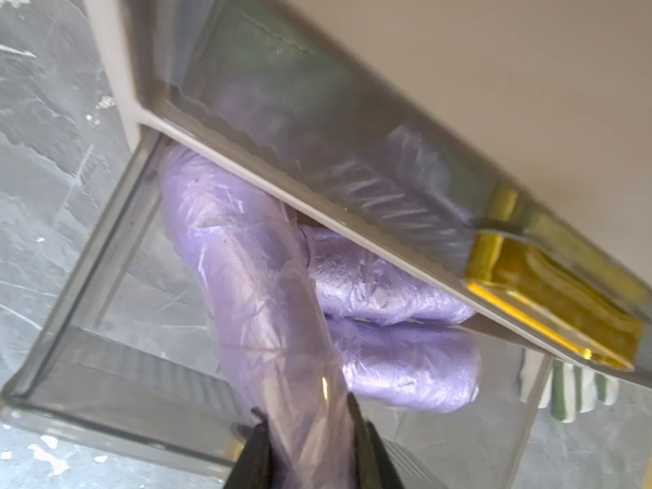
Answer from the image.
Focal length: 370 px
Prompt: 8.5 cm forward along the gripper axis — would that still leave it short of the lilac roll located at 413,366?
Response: no

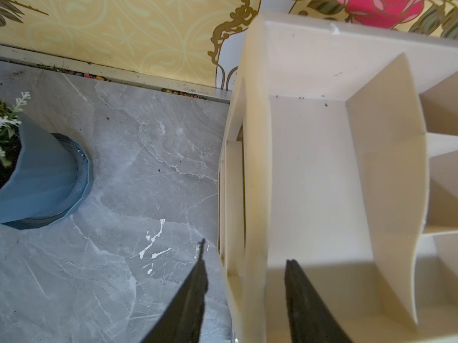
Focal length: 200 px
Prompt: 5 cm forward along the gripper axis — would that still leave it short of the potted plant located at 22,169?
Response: yes

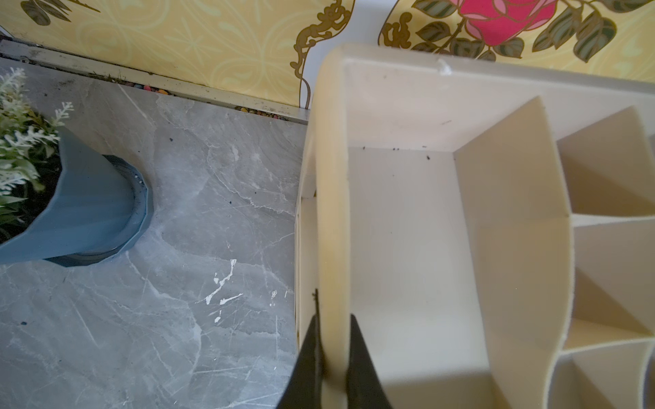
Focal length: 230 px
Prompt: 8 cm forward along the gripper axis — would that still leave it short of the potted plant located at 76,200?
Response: yes

